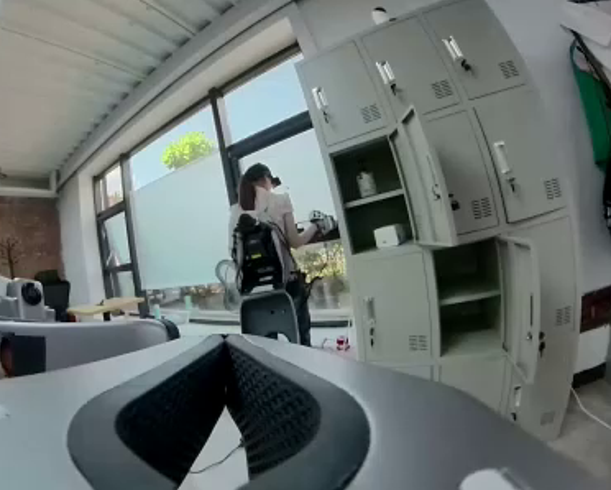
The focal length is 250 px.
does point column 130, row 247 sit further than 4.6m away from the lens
No
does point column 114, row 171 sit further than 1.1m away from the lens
Yes
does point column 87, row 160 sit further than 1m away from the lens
Yes
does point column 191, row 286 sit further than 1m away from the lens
Yes
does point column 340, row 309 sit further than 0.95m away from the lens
Yes
